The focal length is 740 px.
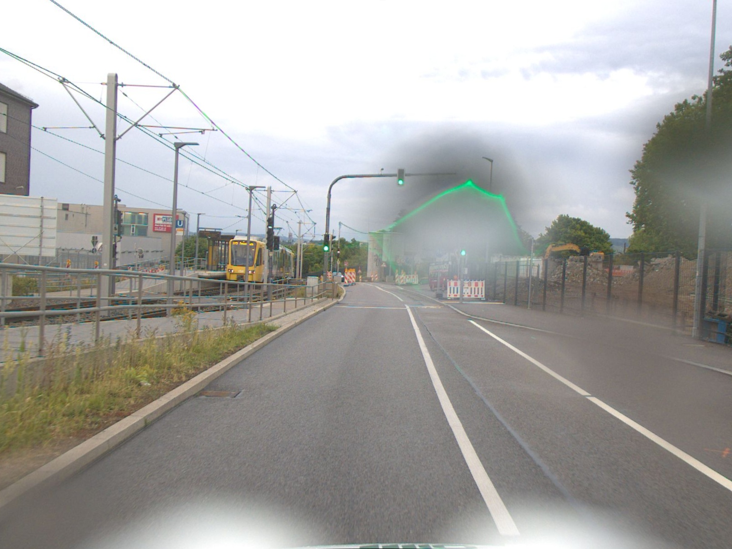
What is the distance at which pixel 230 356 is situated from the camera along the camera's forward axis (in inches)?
470

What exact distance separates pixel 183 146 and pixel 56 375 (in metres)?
12.2

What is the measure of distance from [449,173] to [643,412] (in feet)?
113

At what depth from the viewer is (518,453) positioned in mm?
6356

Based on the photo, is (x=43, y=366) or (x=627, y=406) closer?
(x=43, y=366)

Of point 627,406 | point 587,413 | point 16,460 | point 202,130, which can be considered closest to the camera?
point 16,460

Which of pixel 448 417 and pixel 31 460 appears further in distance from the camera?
pixel 448 417

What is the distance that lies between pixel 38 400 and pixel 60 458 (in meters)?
1.43

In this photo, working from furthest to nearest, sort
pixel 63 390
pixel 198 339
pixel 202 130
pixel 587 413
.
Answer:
pixel 202 130 → pixel 198 339 → pixel 587 413 → pixel 63 390

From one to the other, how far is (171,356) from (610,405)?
5822mm

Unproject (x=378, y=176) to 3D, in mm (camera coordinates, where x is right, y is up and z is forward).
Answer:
(716, 5252, 41420)

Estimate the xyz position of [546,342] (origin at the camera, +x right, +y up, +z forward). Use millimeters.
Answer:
(3952, -1420, 16134)

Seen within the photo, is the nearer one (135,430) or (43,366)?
(135,430)

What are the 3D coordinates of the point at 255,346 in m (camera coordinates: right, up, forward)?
(-2.04, -1.26, 13.67)

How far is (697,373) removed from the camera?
11.7 meters

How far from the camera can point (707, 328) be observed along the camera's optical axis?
17.4m

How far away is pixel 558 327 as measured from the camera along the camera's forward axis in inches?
779

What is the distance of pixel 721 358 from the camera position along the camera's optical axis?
13.5 metres

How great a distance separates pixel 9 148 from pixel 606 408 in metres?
73.3

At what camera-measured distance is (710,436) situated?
6962 mm

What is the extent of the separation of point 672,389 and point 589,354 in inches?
154

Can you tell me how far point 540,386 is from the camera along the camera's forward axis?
9.89 m

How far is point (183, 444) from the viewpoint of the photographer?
6.51m
